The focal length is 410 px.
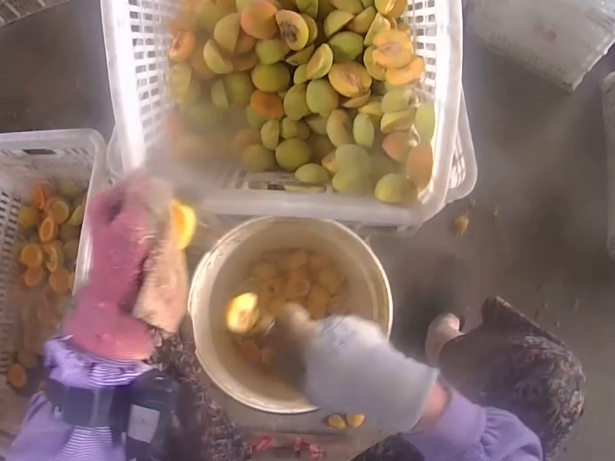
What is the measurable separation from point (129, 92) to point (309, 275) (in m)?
0.429

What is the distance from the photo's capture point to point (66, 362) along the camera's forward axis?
22.6cm

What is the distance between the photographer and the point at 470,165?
1.702 ft

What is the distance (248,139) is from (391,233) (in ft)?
1.199

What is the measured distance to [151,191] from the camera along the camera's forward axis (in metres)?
0.253

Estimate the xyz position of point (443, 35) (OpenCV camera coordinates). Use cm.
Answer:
(15.2, -19.6, 37.2)

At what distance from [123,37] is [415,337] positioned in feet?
2.630

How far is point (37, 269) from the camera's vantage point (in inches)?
25.98

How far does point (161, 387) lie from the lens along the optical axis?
0.848 ft

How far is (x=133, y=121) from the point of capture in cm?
40.3

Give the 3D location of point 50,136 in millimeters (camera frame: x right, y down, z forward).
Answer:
(-380, -144, 512)

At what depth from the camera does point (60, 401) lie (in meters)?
0.233

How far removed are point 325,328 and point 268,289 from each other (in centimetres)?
39.5

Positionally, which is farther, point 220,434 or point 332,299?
point 332,299

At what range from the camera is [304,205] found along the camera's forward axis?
44.0 centimetres

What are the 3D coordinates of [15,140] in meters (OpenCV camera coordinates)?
(-0.457, -0.147, 0.515)

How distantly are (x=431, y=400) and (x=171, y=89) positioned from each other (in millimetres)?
462

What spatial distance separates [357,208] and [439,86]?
0.533 ft

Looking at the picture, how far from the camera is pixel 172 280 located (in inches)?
10.26
